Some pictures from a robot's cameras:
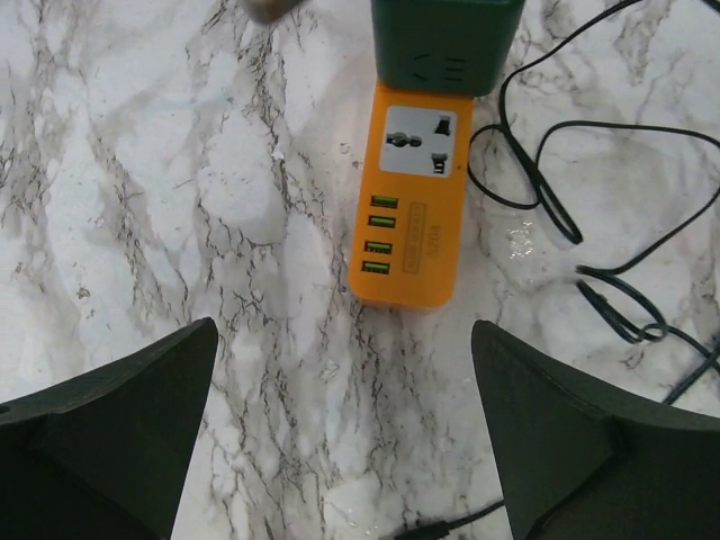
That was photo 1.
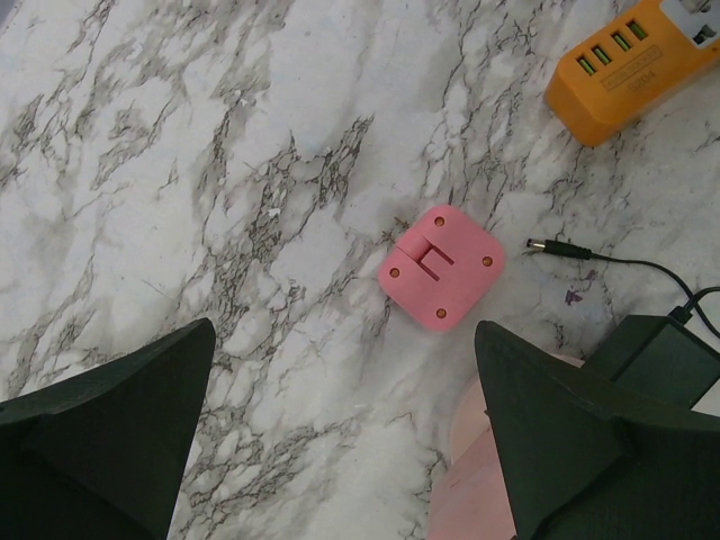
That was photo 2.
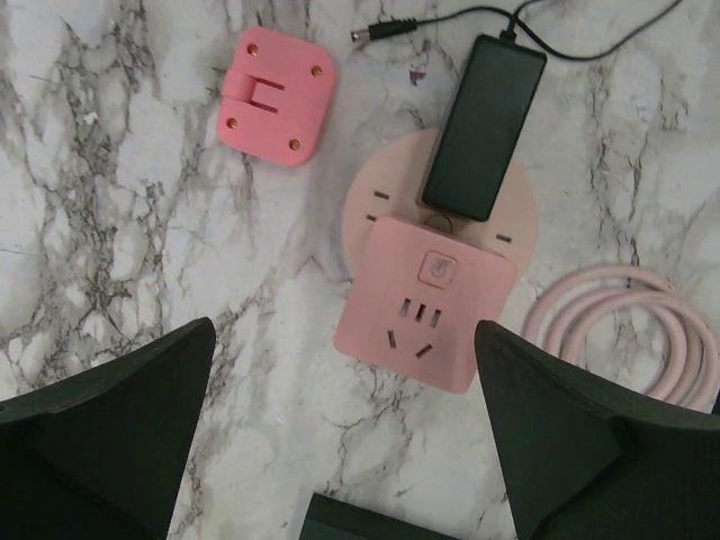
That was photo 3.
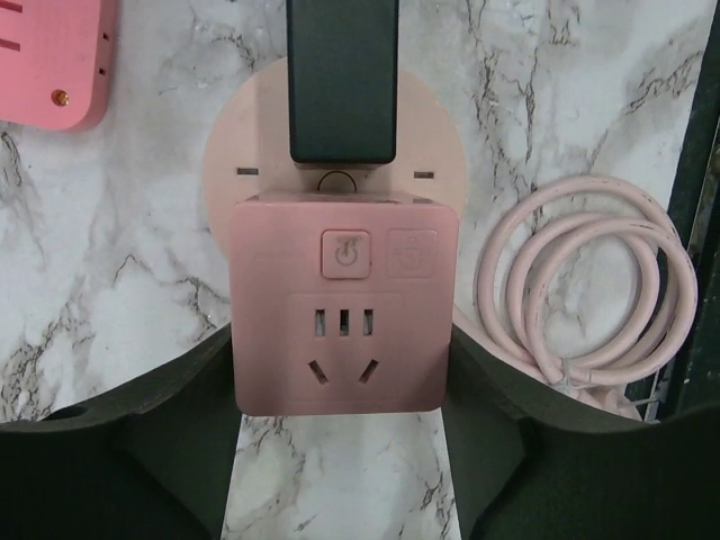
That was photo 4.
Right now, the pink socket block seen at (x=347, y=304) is 0.04 metres from the gripper tips.
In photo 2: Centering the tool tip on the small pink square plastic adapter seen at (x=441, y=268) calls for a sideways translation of 0.05 metres to the right.
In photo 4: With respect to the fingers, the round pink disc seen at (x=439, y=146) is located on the right.
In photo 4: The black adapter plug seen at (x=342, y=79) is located 0.08 metres from the end effector's fingertips.
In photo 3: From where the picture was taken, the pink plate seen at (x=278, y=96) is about 0.24 metres away.
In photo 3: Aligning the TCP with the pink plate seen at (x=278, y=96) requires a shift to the left.
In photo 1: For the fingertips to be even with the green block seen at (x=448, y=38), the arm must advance 0.10 metres.
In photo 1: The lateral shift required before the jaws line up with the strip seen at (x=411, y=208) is 0.03 metres to the right.
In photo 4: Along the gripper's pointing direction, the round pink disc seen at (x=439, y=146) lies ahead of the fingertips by 0.06 metres.
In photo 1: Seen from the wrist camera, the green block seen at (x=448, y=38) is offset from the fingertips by 0.04 metres to the right.
